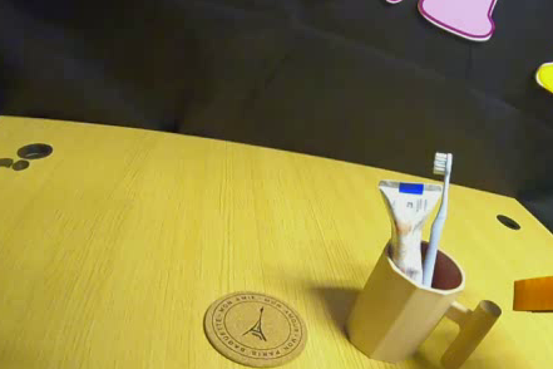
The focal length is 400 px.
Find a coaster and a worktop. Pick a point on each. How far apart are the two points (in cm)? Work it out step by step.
Coaster: at (255, 330), depth: about 33.1 cm
Worktop: at (29, 305), depth: about 27.5 cm
Gap across the image: about 18.9 cm
Depth gap = 33.1 - 27.5 = 5.6 cm
Total distance = sqrt(gap across the image^2 + depth gap^2) = sqrt(18.9^2 + 5.6^2) = 19.7 cm
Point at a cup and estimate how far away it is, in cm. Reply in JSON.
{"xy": [398, 318], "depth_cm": 31.4}
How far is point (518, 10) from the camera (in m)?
0.48
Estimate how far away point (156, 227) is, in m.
0.41
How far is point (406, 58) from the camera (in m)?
0.55
